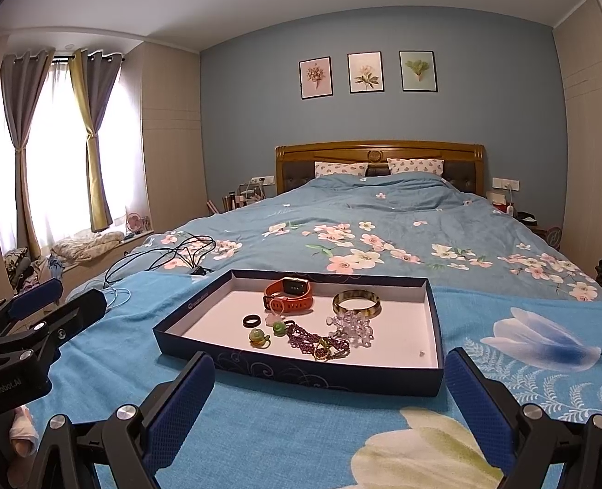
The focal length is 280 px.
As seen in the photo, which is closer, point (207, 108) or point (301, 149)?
point (301, 149)

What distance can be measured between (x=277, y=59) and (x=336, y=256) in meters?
2.491

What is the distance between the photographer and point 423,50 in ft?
5.977

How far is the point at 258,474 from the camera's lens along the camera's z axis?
14.3cm

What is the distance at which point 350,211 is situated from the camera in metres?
1.241

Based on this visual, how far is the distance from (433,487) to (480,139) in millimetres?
2460

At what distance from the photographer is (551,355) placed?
0.634ft

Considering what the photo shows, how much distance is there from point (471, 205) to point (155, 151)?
261.7 centimetres

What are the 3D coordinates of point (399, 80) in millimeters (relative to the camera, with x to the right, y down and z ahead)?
(780, -1410, 1992)

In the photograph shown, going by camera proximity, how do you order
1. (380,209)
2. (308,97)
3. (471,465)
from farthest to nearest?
(308,97) → (380,209) → (471,465)

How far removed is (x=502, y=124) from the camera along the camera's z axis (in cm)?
174.6

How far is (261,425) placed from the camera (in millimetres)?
187

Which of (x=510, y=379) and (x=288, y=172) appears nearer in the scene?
(x=510, y=379)

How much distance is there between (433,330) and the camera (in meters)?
0.258

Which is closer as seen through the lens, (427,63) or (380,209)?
(380,209)

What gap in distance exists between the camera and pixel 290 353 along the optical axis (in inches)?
10.82

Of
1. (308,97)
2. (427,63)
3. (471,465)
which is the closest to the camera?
(471,465)

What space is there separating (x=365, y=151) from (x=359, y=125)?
0.260m

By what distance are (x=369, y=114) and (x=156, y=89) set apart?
2011mm

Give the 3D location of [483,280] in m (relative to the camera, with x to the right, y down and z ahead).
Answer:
(0.424, 0.076, 0.559)

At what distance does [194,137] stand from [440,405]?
10.371 ft

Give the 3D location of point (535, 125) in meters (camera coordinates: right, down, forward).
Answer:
(1.907, -1.090, 1.602)

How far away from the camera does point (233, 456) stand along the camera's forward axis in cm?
15.8
